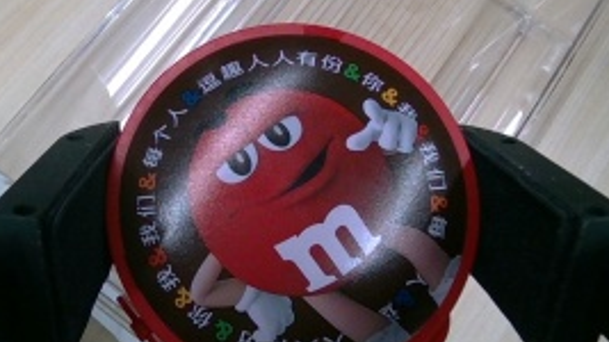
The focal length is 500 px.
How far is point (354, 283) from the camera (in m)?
0.085
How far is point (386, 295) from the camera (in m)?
0.085
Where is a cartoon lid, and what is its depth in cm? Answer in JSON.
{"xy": [295, 192], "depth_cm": 8.7}
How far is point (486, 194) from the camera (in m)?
0.091
